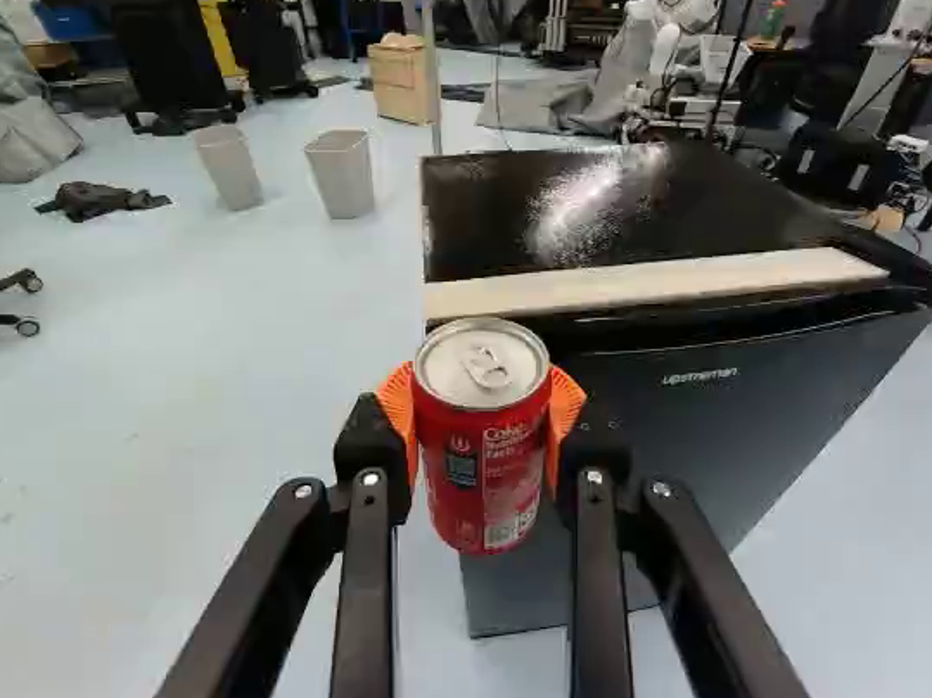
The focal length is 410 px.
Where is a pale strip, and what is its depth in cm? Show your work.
Pixel: (663, 285)
Edge pixels: (425, 303), (872, 264)
Size in pixels = √((872 - 425)² + (303 - 264)²) = 449 px
Actual size ≈ 43.0 cm
Depth = focal length · actual size / size in pixels = 410 · 43.0 / 449 = 39.3 cm
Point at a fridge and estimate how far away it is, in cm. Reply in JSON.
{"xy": [695, 415], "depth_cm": 41.1}
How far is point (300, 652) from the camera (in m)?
0.794
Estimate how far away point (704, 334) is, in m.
0.360
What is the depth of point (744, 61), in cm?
212.5
